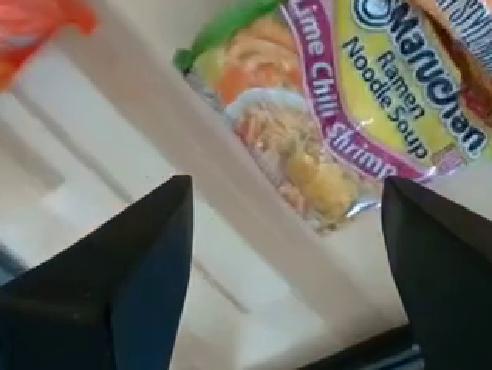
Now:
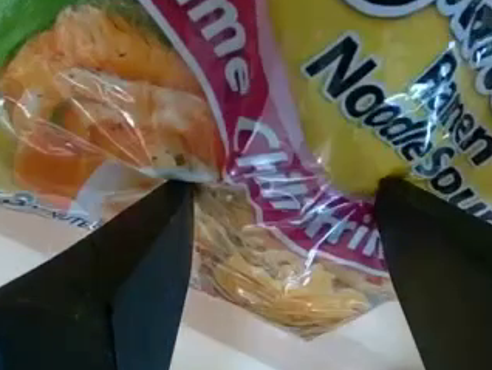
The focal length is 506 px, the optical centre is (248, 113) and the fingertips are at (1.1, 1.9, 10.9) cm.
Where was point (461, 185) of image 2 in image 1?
[408, 128]
